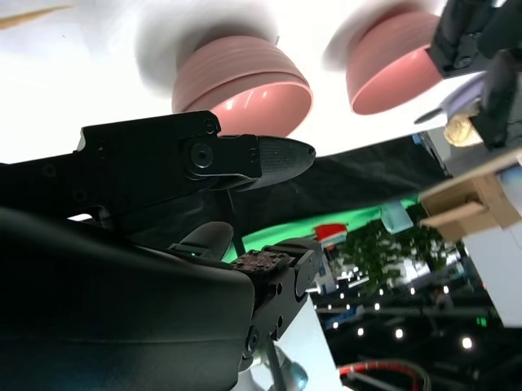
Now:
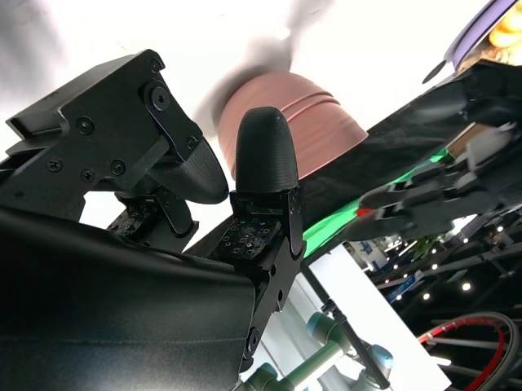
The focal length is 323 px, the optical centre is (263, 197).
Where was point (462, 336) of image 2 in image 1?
[380, 377]
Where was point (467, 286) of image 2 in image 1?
[400, 333]
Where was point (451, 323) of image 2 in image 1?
[374, 363]
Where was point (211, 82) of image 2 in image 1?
[180, 22]
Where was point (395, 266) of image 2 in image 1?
[342, 296]
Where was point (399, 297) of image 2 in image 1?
[335, 325]
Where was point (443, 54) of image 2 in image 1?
[440, 102]
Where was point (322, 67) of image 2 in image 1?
[313, 59]
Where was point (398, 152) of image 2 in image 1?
[373, 184]
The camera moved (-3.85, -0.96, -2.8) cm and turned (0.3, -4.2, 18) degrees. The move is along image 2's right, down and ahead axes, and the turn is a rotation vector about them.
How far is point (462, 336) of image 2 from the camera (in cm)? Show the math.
In image 1: (380, 377)
Lens distortion: small
With the camera's turn undone = (380, 377) rotated by (-0.3, 4.2, -18) degrees = (460, 335)
Parallax in x = 460 - 462 = -2 px, too small to triangulate
Depth by eye: about 419.7 cm
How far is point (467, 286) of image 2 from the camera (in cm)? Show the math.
In image 1: (400, 333)
Lens distortion: small
With the camera's turn undone = (400, 333) rotated by (-0.3, 4.2, -18) degrees = (467, 286)
Parallax in x = 467 - 467 = 0 px, too small to triangulate
Depth by eye: about 437.5 cm
